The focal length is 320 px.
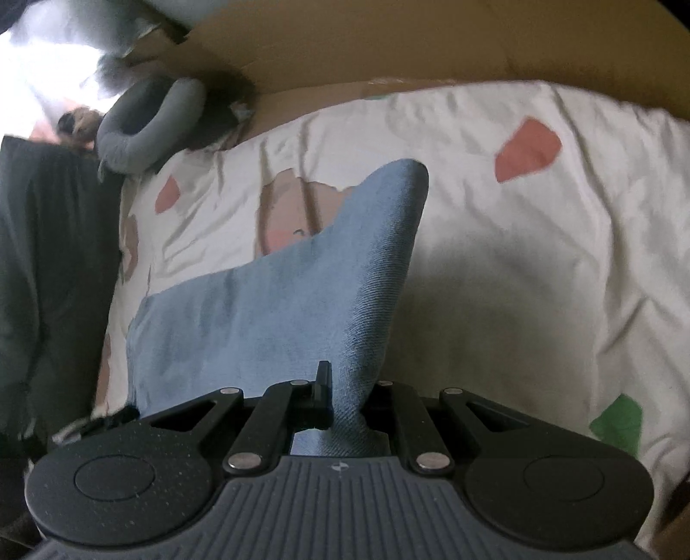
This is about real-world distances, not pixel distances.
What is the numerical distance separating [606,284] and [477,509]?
0.195 meters

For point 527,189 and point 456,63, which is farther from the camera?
point 456,63

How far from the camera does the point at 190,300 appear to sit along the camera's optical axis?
1.124ft

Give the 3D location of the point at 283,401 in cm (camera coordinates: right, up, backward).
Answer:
(-1.7, -3.0, -8.4)

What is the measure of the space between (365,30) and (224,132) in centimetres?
34.8

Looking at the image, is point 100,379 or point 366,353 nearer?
point 366,353

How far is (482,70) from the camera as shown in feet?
0.863

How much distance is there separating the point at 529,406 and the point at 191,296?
1.151 feet

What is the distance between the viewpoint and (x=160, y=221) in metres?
0.513

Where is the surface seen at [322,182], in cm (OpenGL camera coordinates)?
(-2.5, 12.4, -34.2)

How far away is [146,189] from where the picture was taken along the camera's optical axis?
54.5 cm

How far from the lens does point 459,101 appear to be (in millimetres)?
271

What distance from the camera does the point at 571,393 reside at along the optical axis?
16.1cm

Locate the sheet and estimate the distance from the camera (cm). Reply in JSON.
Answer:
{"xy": [539, 281], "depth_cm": 19.6}

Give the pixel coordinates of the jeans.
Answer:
(301,281)

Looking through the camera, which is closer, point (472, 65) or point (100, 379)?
point (472, 65)

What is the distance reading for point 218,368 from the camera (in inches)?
10.80

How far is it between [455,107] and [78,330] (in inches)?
33.86

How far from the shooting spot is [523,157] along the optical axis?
22.1 cm
